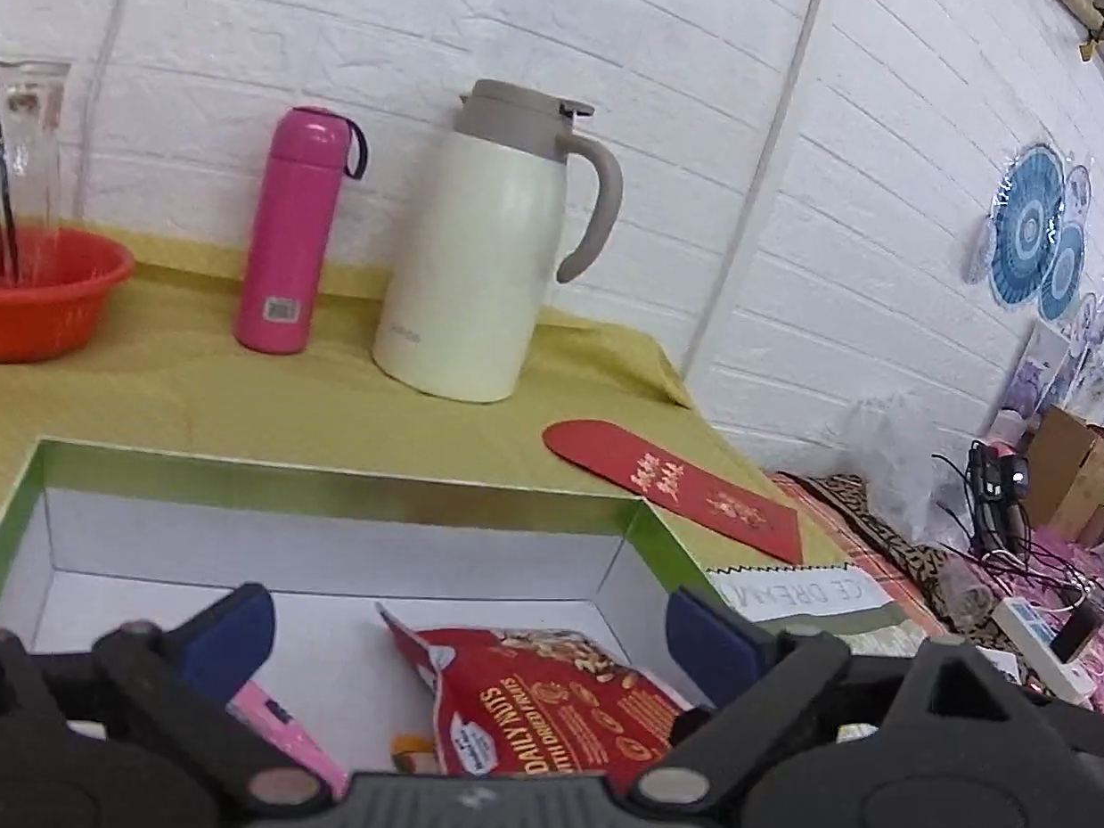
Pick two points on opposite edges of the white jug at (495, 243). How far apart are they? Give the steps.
Actual span: about 13.4 cm
Edges: (421, 212), (574, 277)
Span in the image = sqrt((574 - 421)^2 + (277 - 212)^2) = 166 px
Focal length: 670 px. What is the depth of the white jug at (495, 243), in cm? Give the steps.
Distance = focal length * actual span / span in the image = 670 * 13.4 / 166 = 54.1 cm
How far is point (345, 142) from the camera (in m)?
0.483
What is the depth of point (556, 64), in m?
0.555
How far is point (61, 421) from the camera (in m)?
0.348
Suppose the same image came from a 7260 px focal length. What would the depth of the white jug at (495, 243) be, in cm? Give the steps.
Distance = focal length * actual span / span in the image = 7260 * 13.4 / 166 = 586.0 cm
